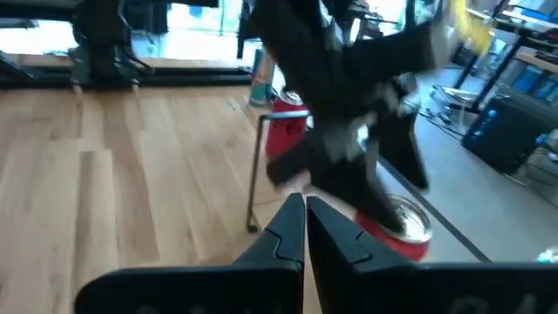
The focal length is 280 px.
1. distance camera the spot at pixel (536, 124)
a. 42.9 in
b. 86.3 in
b
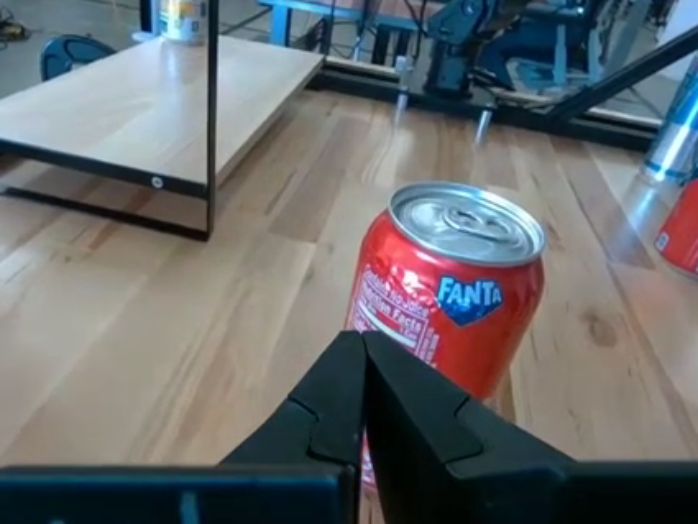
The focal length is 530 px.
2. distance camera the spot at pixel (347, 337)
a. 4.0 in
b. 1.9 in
a
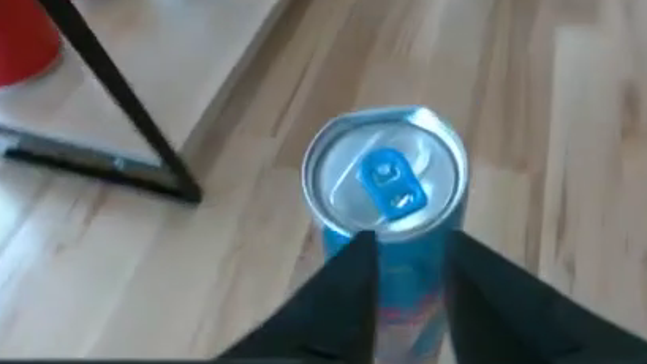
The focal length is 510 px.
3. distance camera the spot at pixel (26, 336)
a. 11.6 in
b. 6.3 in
a
